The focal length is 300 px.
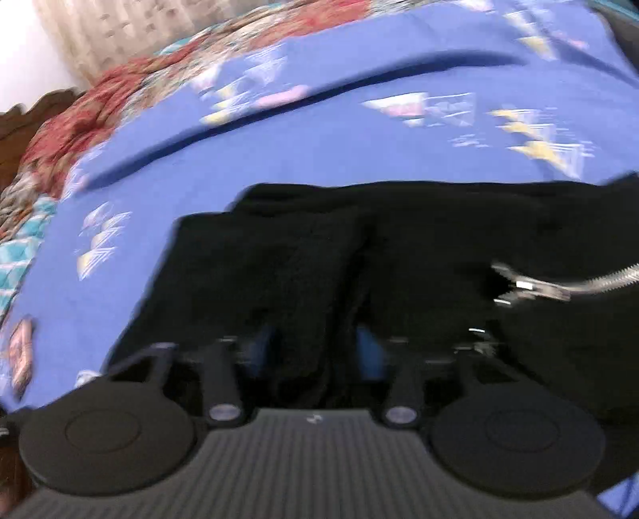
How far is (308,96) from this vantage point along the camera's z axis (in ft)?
1.374

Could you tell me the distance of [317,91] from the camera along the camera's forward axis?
0.413m

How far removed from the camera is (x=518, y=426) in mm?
48

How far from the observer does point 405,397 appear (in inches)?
2.55

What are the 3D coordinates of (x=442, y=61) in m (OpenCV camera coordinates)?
(0.194, -0.321, 0.355)

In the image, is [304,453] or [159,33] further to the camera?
[159,33]

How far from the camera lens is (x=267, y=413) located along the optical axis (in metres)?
0.060

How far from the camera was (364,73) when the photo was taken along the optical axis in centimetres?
38.3

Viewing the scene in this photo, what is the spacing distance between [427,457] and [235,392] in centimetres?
4.6

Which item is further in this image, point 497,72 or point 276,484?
point 497,72

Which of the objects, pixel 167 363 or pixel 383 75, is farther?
pixel 383 75

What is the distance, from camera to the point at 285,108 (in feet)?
1.422

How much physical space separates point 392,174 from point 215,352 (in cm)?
28.6

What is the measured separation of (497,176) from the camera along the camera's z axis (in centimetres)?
26.4

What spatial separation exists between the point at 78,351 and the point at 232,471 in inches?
16.19

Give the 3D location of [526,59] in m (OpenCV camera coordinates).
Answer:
(0.346, -0.347, 0.312)

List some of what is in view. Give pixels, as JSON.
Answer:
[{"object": "sheet", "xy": [320, 140]}, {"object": "pants", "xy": [419, 240]}, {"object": "zipper", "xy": [531, 288]}]

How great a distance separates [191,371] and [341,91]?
456 mm
